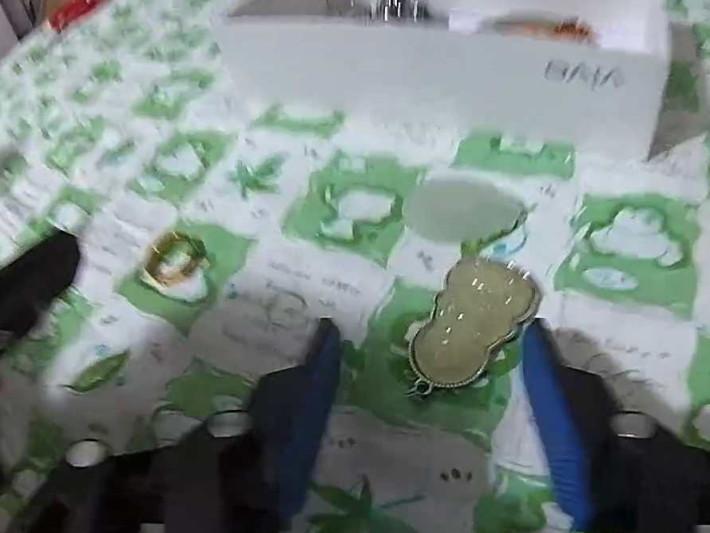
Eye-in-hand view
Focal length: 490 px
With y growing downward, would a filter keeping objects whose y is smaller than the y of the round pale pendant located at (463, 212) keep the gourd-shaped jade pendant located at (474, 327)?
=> No
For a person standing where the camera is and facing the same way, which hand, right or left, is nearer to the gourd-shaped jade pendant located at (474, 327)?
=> Right
